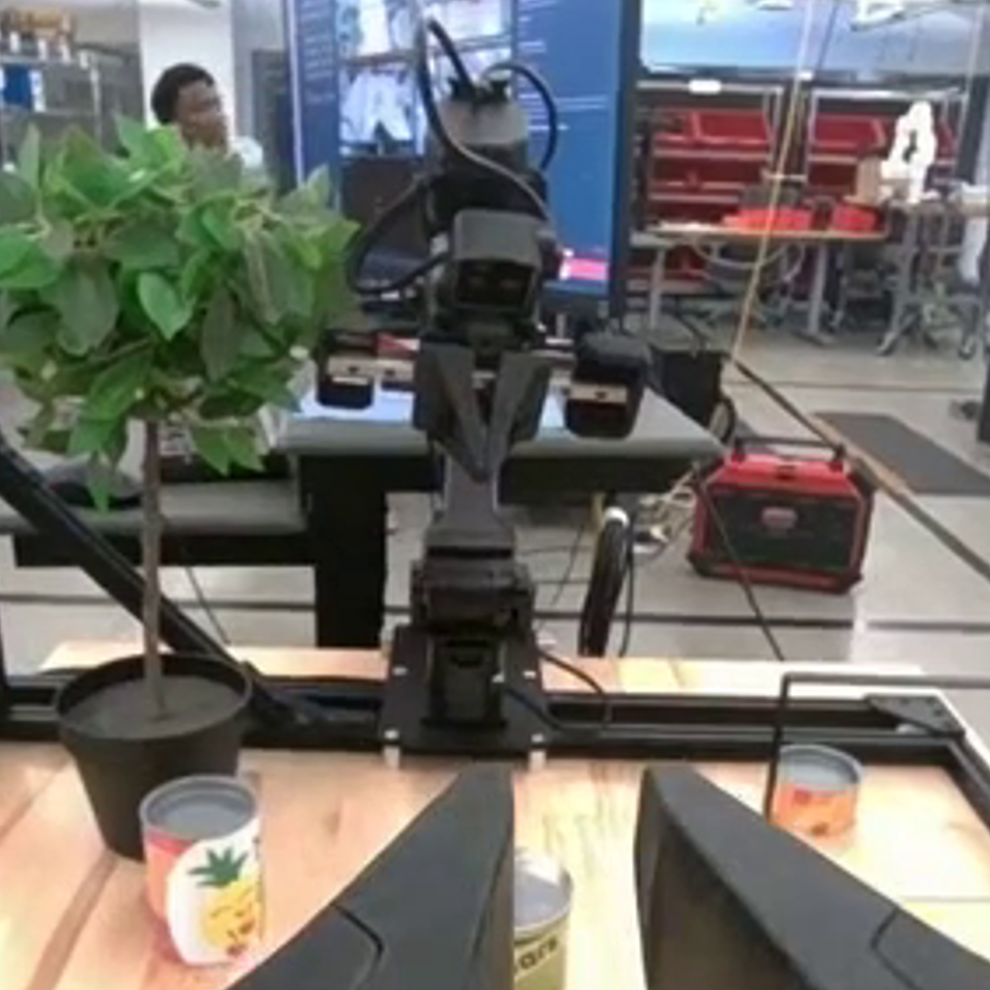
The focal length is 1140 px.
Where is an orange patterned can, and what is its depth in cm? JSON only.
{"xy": [820, 774], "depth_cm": 80.6}
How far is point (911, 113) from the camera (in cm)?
482.4
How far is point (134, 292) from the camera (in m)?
0.574
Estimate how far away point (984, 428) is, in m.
5.158
